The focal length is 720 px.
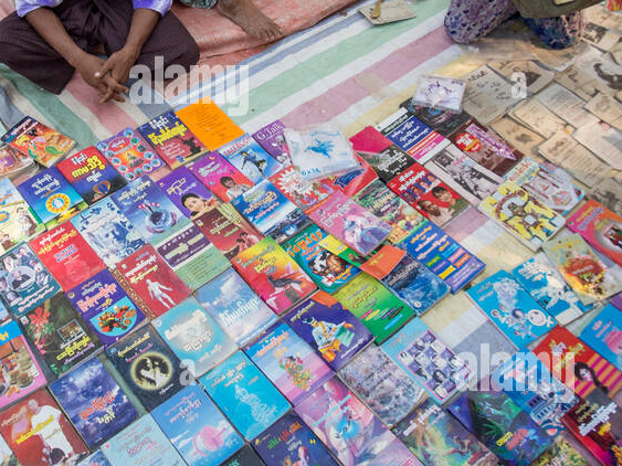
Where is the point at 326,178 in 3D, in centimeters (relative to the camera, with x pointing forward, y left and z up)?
(264, -5, 20)

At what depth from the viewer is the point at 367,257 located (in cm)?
245

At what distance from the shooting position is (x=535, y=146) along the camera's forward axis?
282 cm

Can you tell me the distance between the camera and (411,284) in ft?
7.93

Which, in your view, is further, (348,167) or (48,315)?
(348,167)

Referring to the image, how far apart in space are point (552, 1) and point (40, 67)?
78.3 inches

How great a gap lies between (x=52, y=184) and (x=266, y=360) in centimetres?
99

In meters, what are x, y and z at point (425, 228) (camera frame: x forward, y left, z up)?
(2.56, -0.38, 0.03)

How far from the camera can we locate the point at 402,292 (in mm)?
2401

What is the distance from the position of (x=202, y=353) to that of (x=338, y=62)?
1466 mm

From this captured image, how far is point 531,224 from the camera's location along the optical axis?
2616 mm

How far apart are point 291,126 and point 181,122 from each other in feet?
1.40

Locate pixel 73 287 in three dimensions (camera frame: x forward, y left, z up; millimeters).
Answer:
(2263, 763, -177)

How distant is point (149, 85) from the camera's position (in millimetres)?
2818

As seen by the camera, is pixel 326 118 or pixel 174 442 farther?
pixel 326 118

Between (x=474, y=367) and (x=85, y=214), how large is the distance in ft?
4.35

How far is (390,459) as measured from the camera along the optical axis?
2086mm

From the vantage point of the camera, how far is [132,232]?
2413mm

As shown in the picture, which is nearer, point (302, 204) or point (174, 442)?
point (174, 442)

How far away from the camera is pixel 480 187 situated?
8.83ft

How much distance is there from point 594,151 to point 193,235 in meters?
1.51
